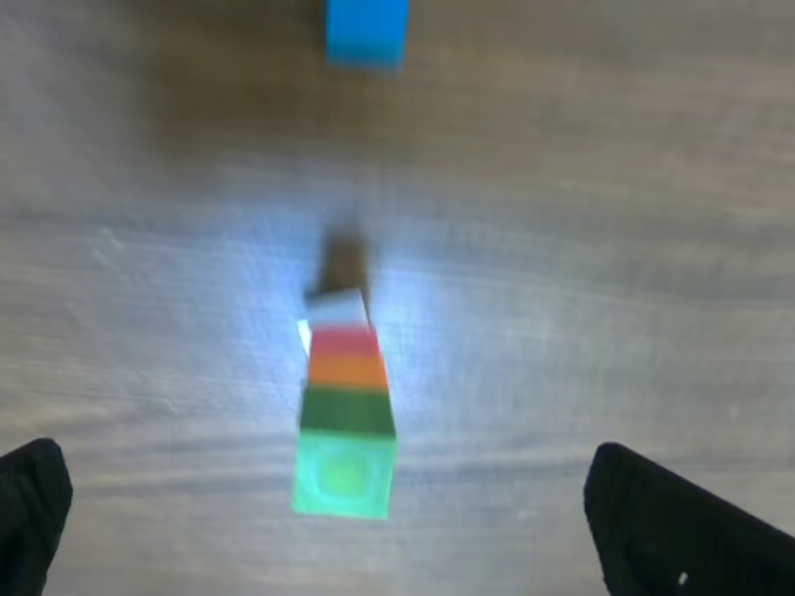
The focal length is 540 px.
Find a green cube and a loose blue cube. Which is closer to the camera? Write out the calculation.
Green cube: at (346, 472), depth ≈ 14.2 cm
Loose blue cube: at (366, 27), depth ≈ 17.0 cm
Depths: 14.2 < 17.0
Closer to the camera: green cube
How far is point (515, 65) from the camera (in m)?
0.199
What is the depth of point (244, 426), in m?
0.249
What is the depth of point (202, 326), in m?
0.234
